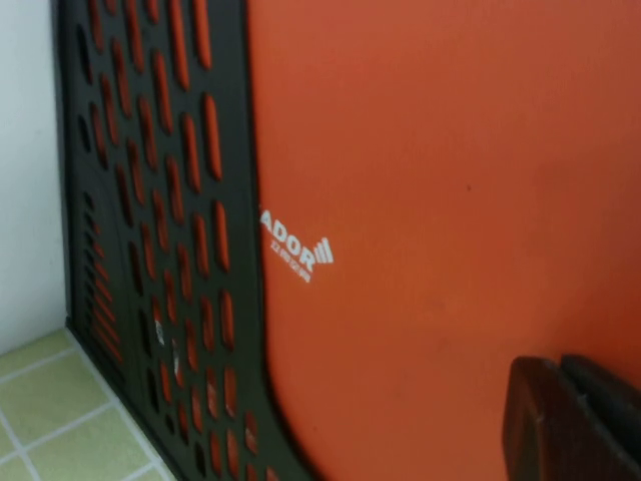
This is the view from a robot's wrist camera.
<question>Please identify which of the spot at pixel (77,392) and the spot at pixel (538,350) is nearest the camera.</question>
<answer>the spot at pixel (538,350)</answer>
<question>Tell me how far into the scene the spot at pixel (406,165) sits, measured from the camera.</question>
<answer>12.9 cm</answer>
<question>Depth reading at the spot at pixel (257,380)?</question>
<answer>21.5 cm</answer>
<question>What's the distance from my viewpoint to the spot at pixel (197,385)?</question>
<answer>26.3 cm</answer>
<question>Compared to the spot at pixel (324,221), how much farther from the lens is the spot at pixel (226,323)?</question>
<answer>6.4 cm</answer>
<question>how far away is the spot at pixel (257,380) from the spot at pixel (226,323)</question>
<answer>2.4 cm</answer>
